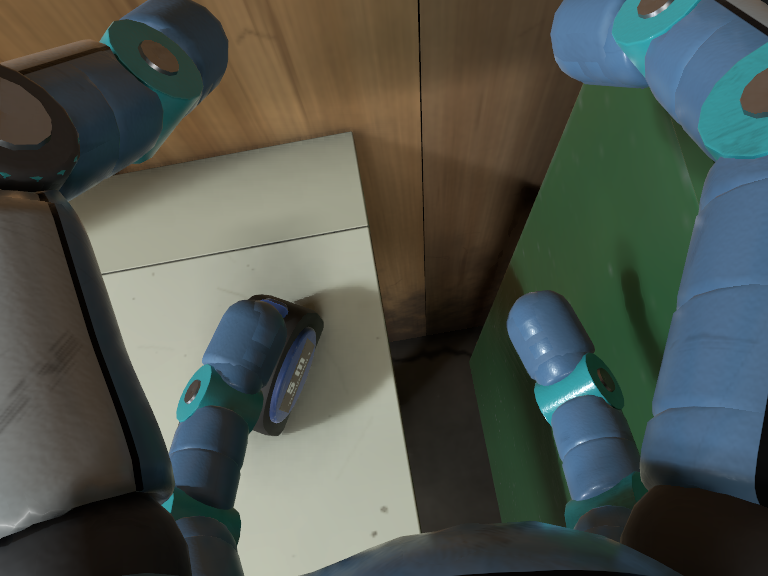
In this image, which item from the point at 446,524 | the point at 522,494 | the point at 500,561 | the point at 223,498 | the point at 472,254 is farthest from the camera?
the point at 446,524

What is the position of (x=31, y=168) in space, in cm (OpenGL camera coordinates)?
(-3.2, 1.1, -5.8)

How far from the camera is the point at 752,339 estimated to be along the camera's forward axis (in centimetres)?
4.8

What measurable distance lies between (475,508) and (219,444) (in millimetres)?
1013

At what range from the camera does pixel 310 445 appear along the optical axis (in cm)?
36.3

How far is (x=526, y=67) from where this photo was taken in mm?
379

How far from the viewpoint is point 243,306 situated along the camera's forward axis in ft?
0.467

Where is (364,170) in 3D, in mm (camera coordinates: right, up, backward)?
(-14, 87, -473)

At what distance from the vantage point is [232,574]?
0.340 ft

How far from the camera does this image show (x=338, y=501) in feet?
1.162

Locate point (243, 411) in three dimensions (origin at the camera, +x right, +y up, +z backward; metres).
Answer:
(-0.030, -0.026, -0.136)

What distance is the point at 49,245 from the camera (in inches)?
2.15

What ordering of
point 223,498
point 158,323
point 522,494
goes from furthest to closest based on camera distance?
point 522,494
point 158,323
point 223,498

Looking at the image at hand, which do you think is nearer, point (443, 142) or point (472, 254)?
point (443, 142)

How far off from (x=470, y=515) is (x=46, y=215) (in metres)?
1.090

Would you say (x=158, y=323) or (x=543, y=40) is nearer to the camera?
(x=543, y=40)

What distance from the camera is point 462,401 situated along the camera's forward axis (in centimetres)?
111.0

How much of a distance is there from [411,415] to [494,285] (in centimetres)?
34.2

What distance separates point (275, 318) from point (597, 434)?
7.2cm

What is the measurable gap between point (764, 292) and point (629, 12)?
0.166ft

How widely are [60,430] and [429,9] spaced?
0.311m

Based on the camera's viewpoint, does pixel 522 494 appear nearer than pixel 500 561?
No

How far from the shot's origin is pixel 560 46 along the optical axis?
0.321 feet
